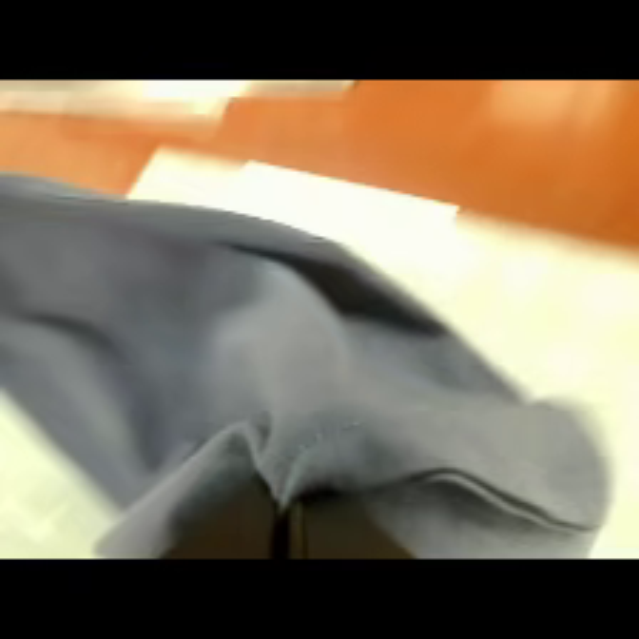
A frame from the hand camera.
Prompt: Tell me the distance from the viewpoint to the point at (329, 517).
[a] 48 mm
[b] 86 mm
[c] 153 mm
Response: [c] 153 mm

Prompt: The point at (320, 494) vs the point at (346, 534): is the first one farther from the camera?
[a] No
[b] Yes
Response: [b] Yes

Prompt: how far between the point at (320, 494) and the point at (329, 517)
Answer in mm. Roughly is fine.
Response: 13 mm

